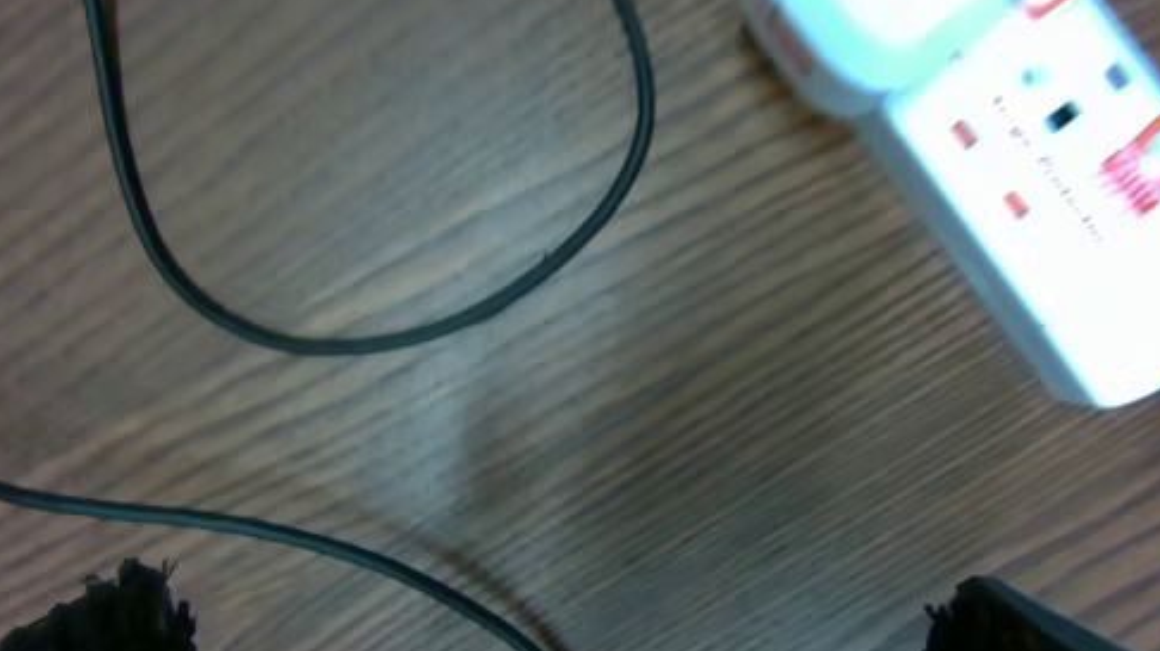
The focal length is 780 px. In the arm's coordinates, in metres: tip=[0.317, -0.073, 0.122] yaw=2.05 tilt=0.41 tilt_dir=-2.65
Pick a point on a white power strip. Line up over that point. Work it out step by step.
White power strip: at (941, 32)
Where the gripper would land: (580, 441)
Offset right in the image ≈ 0.078 m
Offset up in the image ≈ 0.098 m
Image right, in the arm's axes = (cos(yaw), sin(yaw)) = (cos(2.05), sin(2.05)) = (-0.461, 0.887)
Image up, in the arm's axes = (-sin(yaw), cos(yaw)) = (-0.887, -0.461)
Move = offset right × image right + offset up × image up = 0.078 × (-0.461, 0.887) + 0.098 × (-0.887, -0.461) = (-0.123, 0.024) m
New position = tip + move = (0.317, -0.073) + (-0.123, 0.024) = (0.194, -0.049) m
Length of the move = √((-0.123)² + 0.024²) = 0.125 m
Lined up already (within 0.02 m)? 0.125 ≥ 0.02, so no
